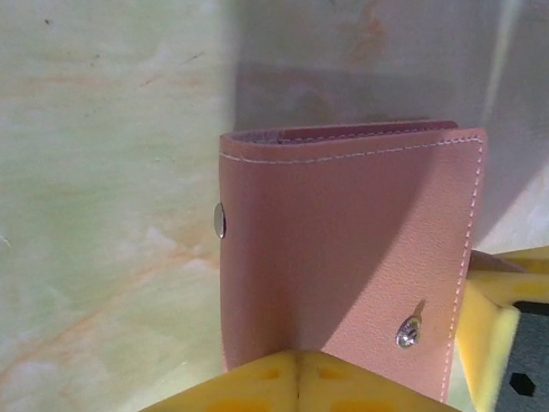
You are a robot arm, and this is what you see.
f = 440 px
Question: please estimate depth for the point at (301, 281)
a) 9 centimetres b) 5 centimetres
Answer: a

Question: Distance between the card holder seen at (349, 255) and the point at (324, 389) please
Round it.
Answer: 3 centimetres

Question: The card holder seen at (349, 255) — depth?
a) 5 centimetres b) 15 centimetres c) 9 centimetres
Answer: c

